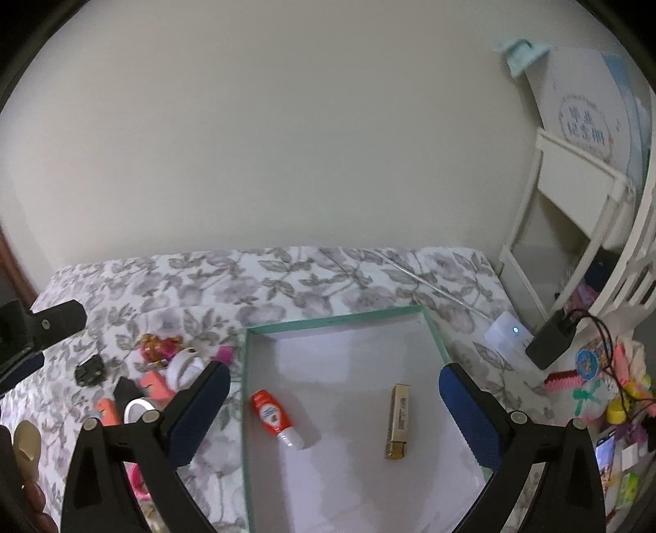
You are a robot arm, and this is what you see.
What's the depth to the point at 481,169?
approximately 36.1 centimetres
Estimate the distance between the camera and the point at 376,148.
approximately 35.6 centimetres
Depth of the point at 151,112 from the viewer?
approximately 28.1 centimetres
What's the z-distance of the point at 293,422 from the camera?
approximately 24.0 centimetres
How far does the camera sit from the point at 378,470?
approximately 20.1 centimetres
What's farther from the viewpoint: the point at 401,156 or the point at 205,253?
the point at 205,253
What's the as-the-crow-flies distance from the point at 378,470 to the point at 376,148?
approximately 43.6 centimetres
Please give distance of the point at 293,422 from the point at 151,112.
approximately 54.5 centimetres
